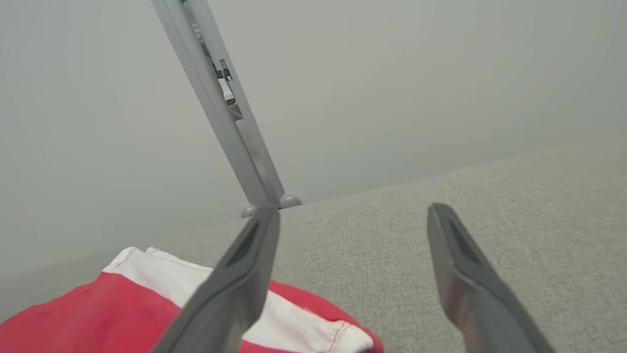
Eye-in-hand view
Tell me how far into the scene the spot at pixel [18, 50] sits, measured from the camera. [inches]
Approx. 25.6 inches.
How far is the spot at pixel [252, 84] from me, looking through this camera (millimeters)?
Approx. 632 millimeters.
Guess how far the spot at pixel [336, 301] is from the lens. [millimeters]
Approx. 242 millimeters.
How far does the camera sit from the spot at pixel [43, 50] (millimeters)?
Approx. 645 millimeters.
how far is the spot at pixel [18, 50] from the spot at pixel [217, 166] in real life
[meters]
Approx. 0.375 meters.
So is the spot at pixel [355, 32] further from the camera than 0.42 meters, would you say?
Yep.
